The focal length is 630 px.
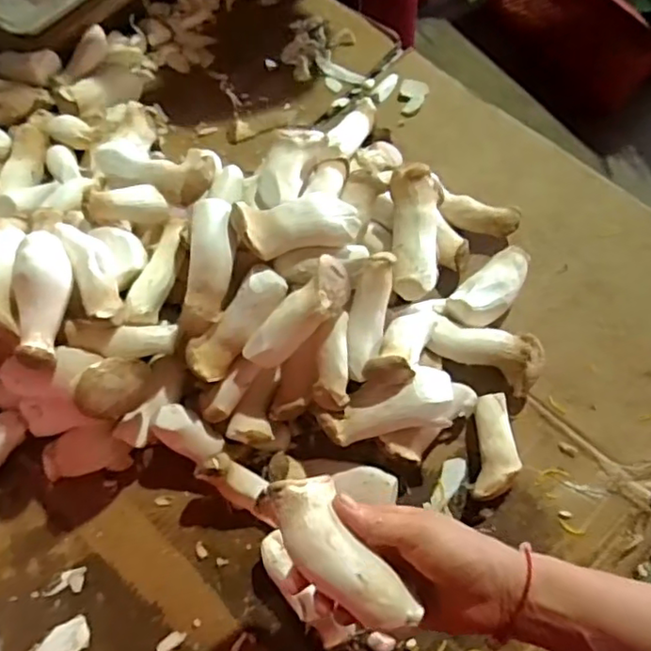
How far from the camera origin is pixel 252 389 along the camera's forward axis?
53.7 centimetres

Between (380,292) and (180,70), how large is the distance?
0.42 m

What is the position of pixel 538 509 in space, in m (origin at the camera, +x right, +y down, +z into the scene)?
(0.181, 0.157, 0.531)

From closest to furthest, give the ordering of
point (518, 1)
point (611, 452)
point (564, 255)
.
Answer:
point (611, 452) < point (564, 255) < point (518, 1)

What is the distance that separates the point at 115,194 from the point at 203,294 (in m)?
0.13

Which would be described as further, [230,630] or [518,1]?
[518,1]

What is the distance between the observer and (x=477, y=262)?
62.2 centimetres

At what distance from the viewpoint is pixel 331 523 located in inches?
15.39

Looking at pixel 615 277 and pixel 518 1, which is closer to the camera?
pixel 615 277

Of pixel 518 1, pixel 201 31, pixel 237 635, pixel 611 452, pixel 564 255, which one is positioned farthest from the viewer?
pixel 518 1

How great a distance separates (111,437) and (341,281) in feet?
0.78

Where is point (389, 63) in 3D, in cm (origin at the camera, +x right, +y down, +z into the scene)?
(7.5, -30.4, 73.6)

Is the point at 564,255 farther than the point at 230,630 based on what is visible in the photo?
Yes

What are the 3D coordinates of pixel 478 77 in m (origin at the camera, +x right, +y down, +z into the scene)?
(0.387, -0.627, 1.605)

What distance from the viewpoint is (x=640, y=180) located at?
1.54 m

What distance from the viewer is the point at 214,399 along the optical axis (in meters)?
0.53

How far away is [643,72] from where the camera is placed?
1464mm

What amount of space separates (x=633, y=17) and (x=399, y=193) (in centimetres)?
113.2

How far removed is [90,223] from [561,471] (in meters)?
0.46

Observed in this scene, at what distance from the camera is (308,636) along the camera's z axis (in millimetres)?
505

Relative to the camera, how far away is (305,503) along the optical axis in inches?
15.42

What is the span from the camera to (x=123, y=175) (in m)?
0.58

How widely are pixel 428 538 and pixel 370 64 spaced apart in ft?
1.83
